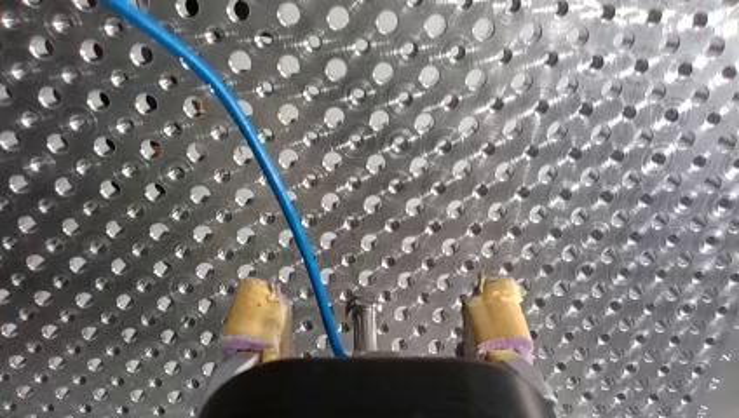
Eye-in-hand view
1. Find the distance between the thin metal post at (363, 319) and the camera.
25.9 centimeters.
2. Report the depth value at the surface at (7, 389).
28.3 centimeters.
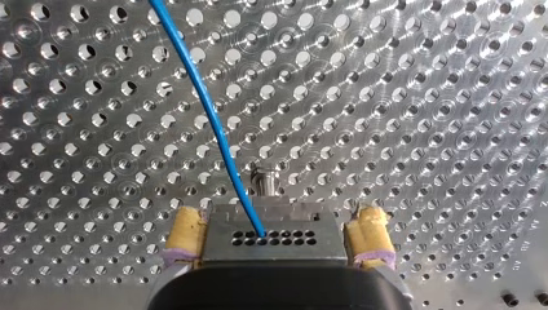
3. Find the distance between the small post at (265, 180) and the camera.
25.1 centimeters.
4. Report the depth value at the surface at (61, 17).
20.6 centimeters.
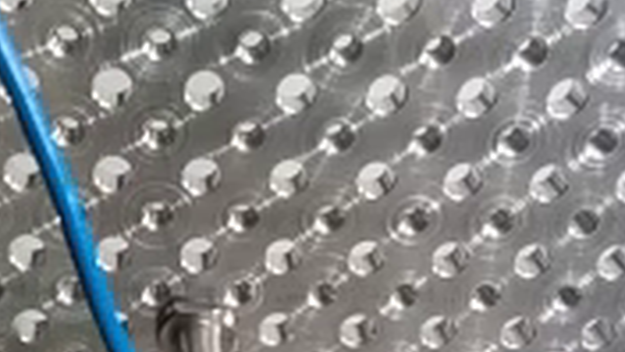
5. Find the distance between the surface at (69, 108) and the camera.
23.1 centimeters.
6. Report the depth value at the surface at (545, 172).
25.3 centimeters.
